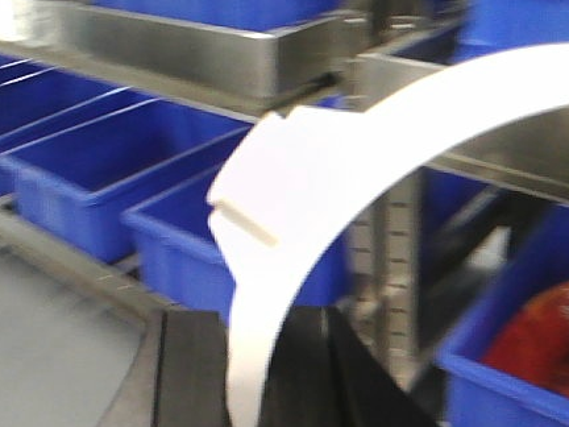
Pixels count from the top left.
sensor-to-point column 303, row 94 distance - 76.2 cm.
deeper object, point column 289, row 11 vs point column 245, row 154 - Point column 289, row 11.
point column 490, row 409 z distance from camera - 84.1 cm.
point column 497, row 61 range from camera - 10.4 cm.
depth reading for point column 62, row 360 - 149.2 cm.
